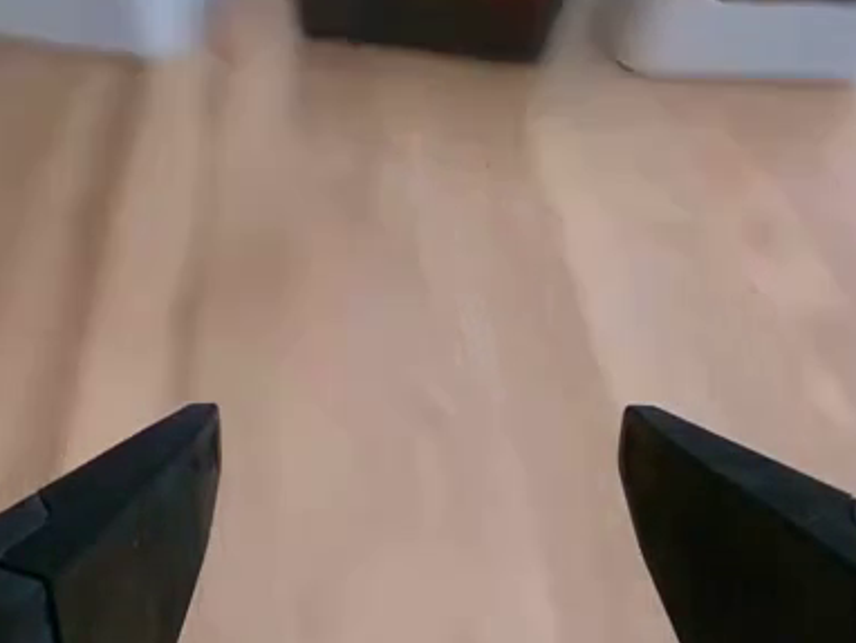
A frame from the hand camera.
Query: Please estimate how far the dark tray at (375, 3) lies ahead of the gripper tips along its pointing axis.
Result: 41.4 centimetres.
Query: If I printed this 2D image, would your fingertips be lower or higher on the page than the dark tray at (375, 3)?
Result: Lower.
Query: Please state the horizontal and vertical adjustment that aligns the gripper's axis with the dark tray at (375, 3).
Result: Right by 0.4 centimetres and up by 7.4 centimetres.
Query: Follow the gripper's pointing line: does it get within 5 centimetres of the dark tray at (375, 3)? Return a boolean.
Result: false
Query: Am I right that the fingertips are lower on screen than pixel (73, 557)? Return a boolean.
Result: False.
